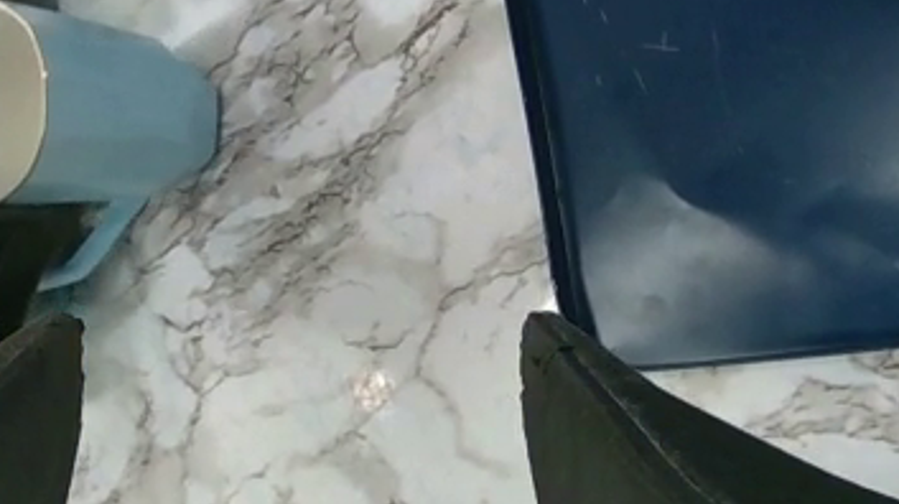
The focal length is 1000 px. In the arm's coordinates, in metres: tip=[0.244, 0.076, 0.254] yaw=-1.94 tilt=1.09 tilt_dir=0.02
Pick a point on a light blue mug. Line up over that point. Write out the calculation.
Light blue mug: at (95, 113)
Going straight down, the gripper lands at: (732, 316)
Gap right in the picture ≈ -0.226 m
Gap up in the picture ≈ 0.084 m
Picture right, in the arm's axes = (cos(yaw), sin(yaw)) = (cos(-1.94), sin(-1.94)) = (-0.361, -0.933)
Picture up, in the arm's axes = (-sin(yaw), cos(yaw)) = (0.933, -0.361)
Move = gap right * picture right + gap up * picture up = -0.226 * (-0.361, -0.933) + 0.084 * (0.933, -0.361) = (0.160, 0.181) m
Target = tip + move = (0.244, 0.076) + (0.160, 0.181) = (0.404, 0.257) m
Distance to move = sqrt(0.160^2 + 0.181^2) = 0.242 m
Lined up before the move (within 0.02 m)? 0.242 >= 0.02, so no
